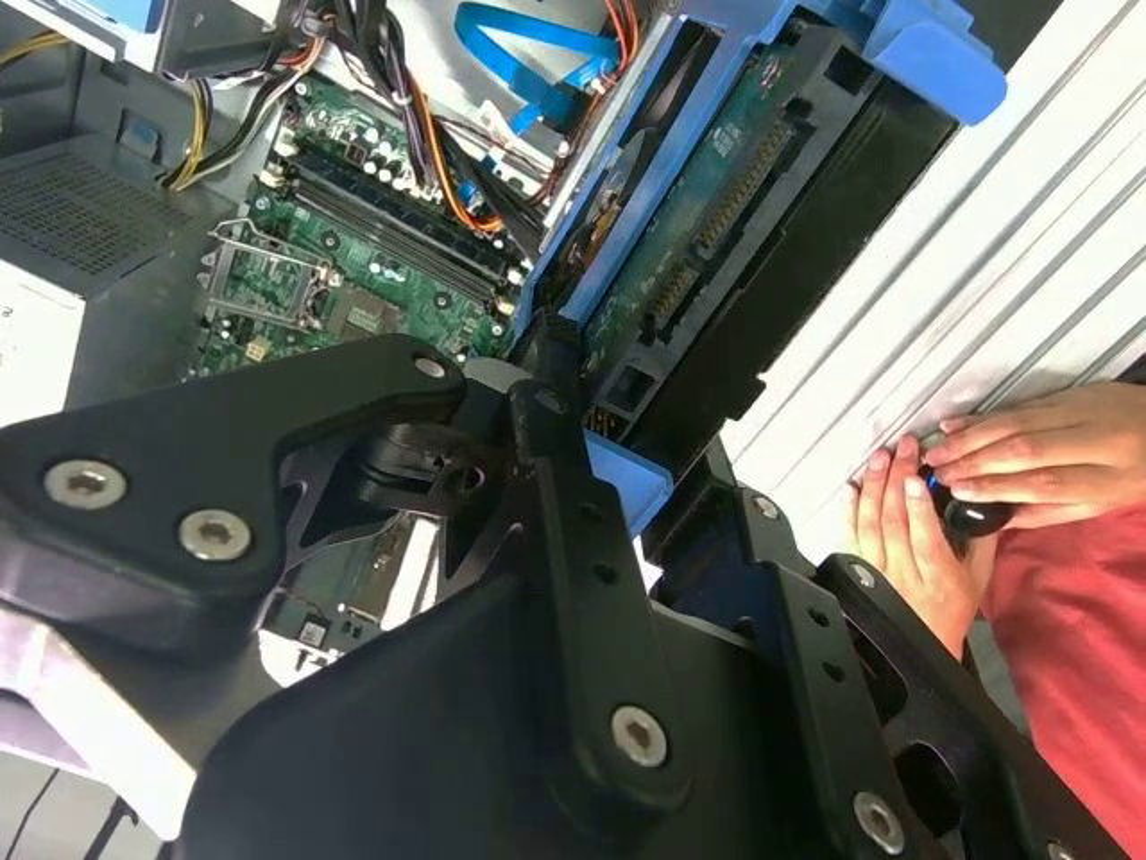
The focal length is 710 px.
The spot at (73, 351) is 15.4 cm above the work surface.
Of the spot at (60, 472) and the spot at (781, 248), the spot at (60, 472) is higher.
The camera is 43.2 cm above the work surface.
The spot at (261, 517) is 37.7 cm above the work surface.
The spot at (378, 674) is 38.8 cm above the work surface.
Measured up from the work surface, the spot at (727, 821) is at 39.4 cm.
